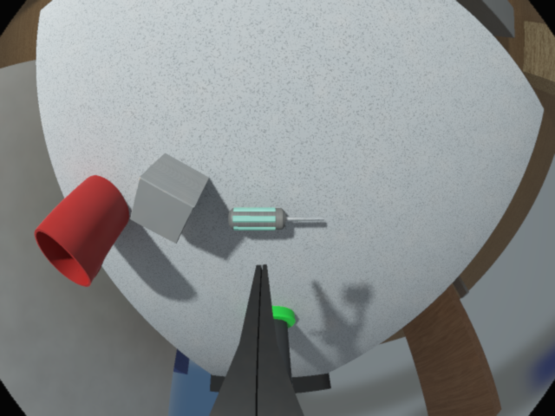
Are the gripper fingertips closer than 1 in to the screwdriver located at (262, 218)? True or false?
false

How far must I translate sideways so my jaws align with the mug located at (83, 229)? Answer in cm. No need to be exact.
left by 17 cm

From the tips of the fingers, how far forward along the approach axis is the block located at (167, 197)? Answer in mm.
about 43 mm

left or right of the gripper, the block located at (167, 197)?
left

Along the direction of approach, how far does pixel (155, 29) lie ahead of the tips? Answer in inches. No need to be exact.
about 4 in

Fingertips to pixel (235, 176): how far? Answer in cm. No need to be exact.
about 10 cm

